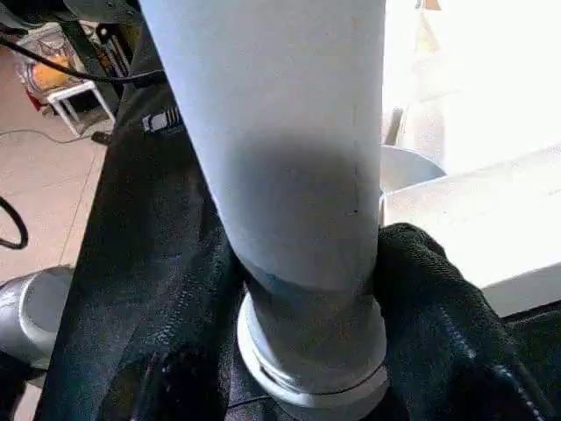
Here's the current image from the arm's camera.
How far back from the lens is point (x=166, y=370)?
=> 63 mm
